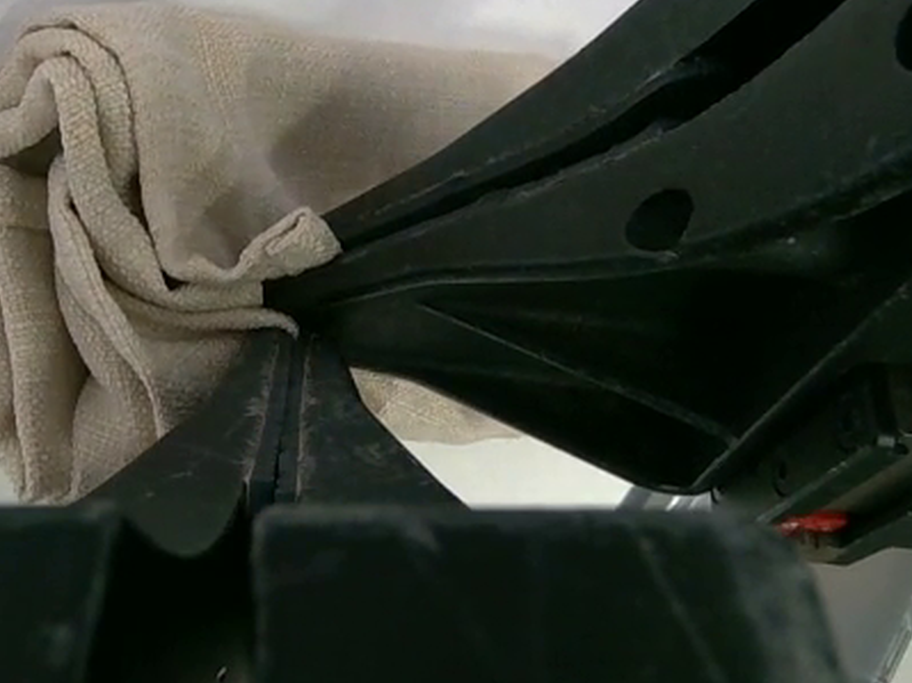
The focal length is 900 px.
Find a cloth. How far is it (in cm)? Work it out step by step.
Position in the image: (149, 161)
Endpoints: (32, 27), (282, 275)
Span in the image = √((282 − 32)² + (275 − 27)²) = 352 px
Real span ≈ 5.5 cm
Depth = focal length × real span ÷ span in the image = 900 × 5.5 ÷ 352 = 14.1 cm
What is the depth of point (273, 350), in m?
0.127
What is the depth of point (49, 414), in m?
0.140
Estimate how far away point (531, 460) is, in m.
0.293
